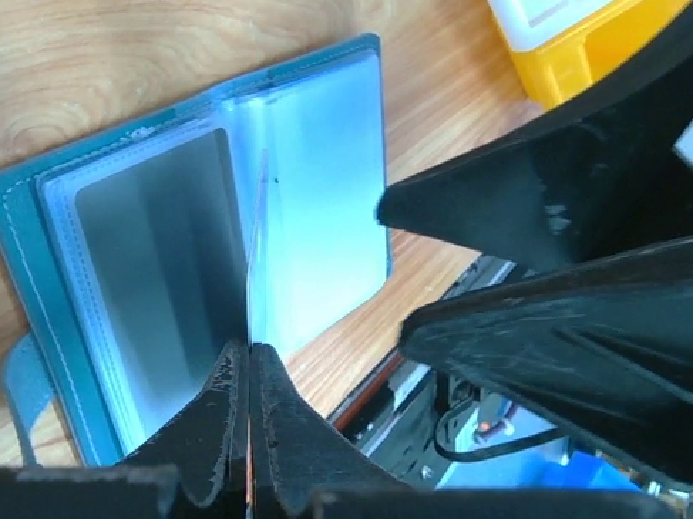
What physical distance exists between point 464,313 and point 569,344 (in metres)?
0.026

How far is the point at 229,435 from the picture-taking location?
8.7 cm

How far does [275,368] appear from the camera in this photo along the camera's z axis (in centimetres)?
12.1

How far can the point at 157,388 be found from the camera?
175 mm

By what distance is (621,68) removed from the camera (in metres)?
0.198

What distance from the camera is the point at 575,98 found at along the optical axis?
19.9cm

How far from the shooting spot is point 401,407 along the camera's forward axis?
0.366 meters

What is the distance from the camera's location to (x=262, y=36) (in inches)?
7.79

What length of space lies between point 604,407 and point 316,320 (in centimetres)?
11.0

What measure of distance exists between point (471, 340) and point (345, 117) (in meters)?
0.107

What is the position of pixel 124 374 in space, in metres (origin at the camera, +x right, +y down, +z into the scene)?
(-0.062, 0.032, 0.163)

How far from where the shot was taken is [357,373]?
30.5cm

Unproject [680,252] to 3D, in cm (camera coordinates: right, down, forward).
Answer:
(6.9, -0.1, 14.0)

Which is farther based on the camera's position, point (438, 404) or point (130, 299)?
point (438, 404)

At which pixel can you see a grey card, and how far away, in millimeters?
(162, 265), 167 millimeters

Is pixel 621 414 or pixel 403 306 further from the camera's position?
pixel 403 306

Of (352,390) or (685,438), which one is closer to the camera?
(685,438)

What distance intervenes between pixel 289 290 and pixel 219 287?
0.038 meters
